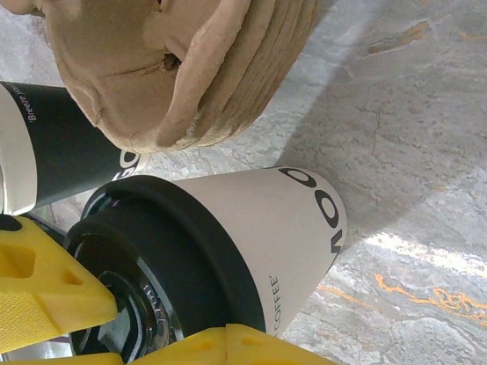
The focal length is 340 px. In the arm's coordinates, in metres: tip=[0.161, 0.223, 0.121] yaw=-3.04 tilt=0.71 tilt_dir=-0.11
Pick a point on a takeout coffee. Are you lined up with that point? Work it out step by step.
Takeout coffee: pixel (292, 237)
Spot straight below the gripper: (274, 303)
Offset right in the image ≈ -0.007 m (as if seen from straight overhead; perspective puts the point's pixel right of the landing spot)
Offset up in the image ≈ 0.014 m
Image right, in the arm's axes = (cos(yaw), sin(yaw)) = (cos(-3.04), sin(-3.04)) = (-0.995, -0.101)
Image up, in the arm's axes = (-sin(yaw), cos(yaw)) = (0.101, -0.995)
Move = offset right * image right + offset up * image up = -0.007 * (-0.995, -0.101) + 0.014 * (0.101, -0.995) = (0.008, -0.013) m
Target = tip + move = (0.161, 0.223) + (0.008, -0.013) = (0.169, 0.210) m
Distance to move = sqrt(0.008^2 + (-0.013)^2) = 0.015 m
Lined up (within 0.02 m)? 0.015 < 0.02, so yes
